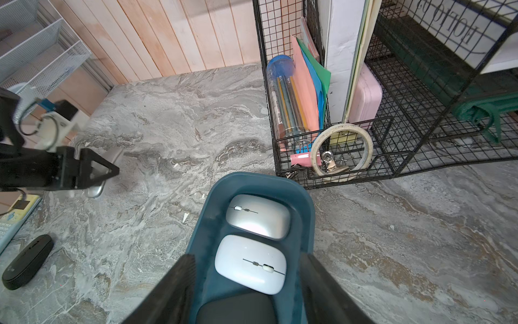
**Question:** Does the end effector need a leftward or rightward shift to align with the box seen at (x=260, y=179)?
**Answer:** I'd say right.

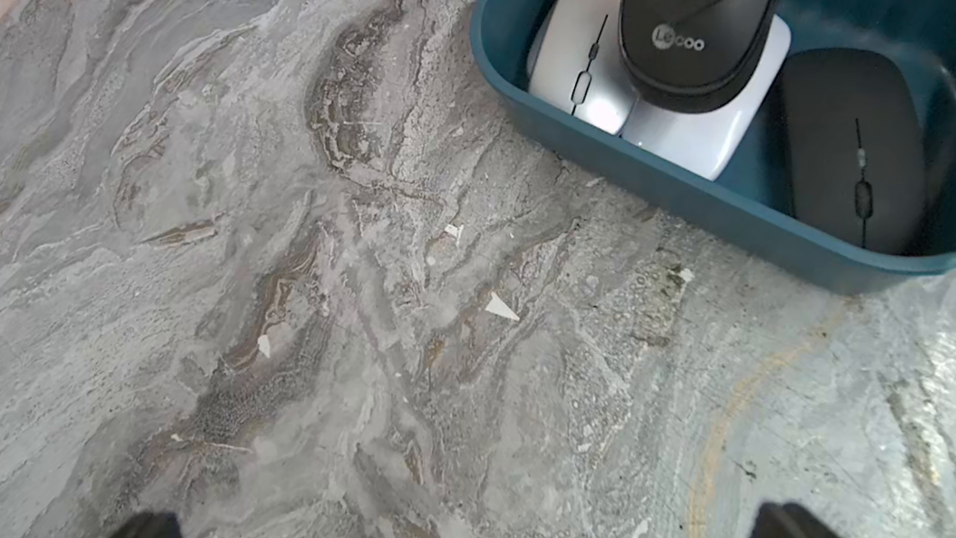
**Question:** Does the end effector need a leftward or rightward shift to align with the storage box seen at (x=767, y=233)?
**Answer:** I'd say right.

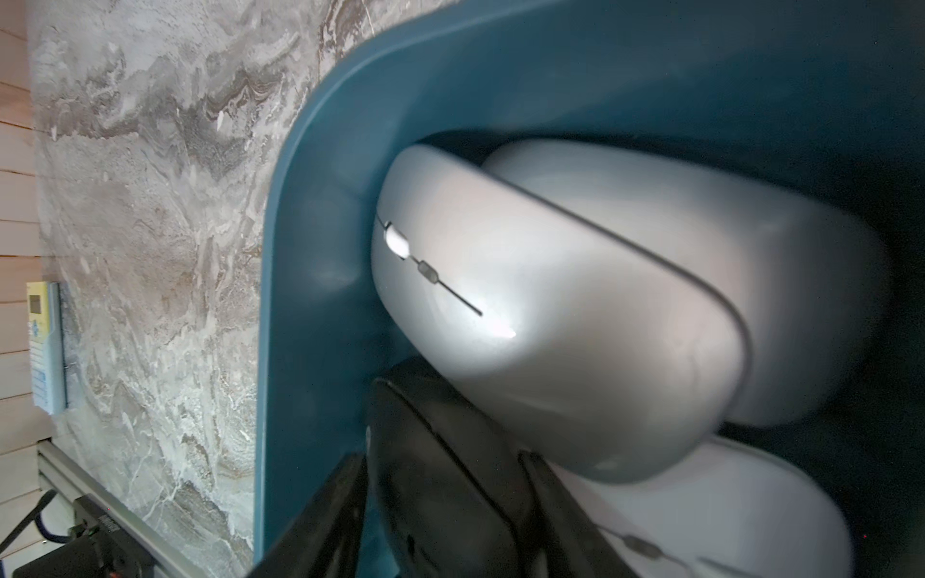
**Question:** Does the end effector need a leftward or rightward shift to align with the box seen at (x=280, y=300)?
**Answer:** I'd say left.

